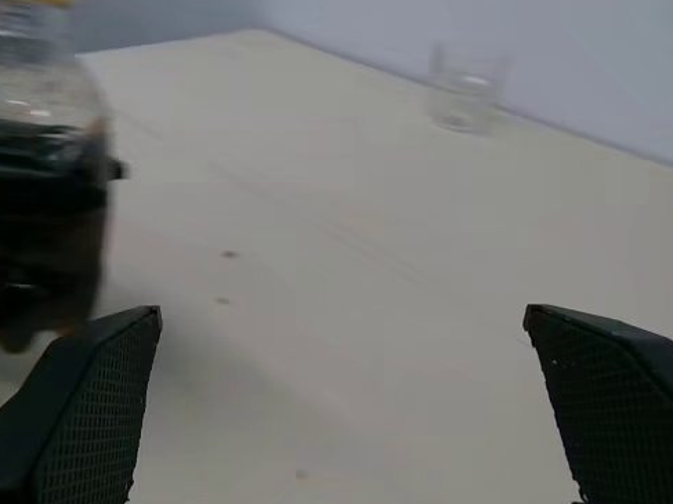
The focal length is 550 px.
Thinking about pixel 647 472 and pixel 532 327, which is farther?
pixel 532 327

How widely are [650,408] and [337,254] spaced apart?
29.6 cm

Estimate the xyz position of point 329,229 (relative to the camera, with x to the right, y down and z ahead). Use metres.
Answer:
(-0.005, -0.015, 0.391)

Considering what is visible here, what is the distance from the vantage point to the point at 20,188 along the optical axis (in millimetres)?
156

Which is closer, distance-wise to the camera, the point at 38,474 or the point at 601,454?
the point at 38,474

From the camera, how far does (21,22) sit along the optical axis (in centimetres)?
16.1

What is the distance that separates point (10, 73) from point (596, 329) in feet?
0.560

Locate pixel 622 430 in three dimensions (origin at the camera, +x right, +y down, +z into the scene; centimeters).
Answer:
(3.9, 2.5, 7.7)

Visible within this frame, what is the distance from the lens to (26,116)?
0.158m

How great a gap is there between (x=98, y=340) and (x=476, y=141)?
54.0 centimetres

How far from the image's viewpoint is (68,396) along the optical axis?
0.064 meters

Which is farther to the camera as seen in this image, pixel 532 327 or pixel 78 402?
pixel 532 327

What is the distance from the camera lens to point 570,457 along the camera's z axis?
0.091 metres

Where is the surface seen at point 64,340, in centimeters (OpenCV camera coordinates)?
(-3.9, 1.3, 7.5)

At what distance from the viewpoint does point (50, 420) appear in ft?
0.197

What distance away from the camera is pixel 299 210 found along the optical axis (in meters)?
0.410

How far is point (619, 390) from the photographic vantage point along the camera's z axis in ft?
0.257

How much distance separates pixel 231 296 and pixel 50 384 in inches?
9.74

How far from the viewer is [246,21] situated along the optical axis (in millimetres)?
826

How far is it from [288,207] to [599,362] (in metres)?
0.341
